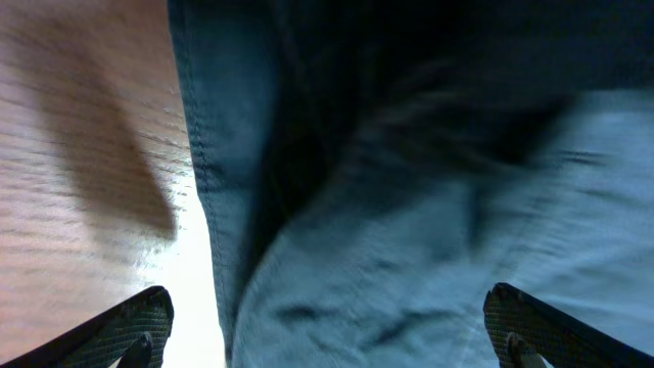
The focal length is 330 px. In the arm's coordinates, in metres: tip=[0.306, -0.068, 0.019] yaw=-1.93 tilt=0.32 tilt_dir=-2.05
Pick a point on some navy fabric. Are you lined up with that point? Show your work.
Navy fabric: at (369, 236)
Where the gripper would land: (301, 240)
Error right in the image ≈ 0.027 m
Error up in the image ≈ -0.005 m
Image right, in the arm's axes = (cos(yaw), sin(yaw)) = (cos(-1.93), sin(-1.93)) = (-0.352, -0.936)
Image up, in the arm's axes = (-sin(yaw), cos(yaw)) = (0.936, -0.352)
Move = error right × image right + error up × image up = 0.027 × (-0.352, -0.936) + (-0.005) × (0.936, -0.352) = (-0.014, -0.024) m
Goal = tip + move = (0.306, -0.068) + (-0.014, -0.024) = (0.292, -0.092) m
Length of the move = √((-0.014)² + (-0.024)²) = 0.028 m
Lined up (within 0.02 m)? 0.028 ≥ 0.02, so no
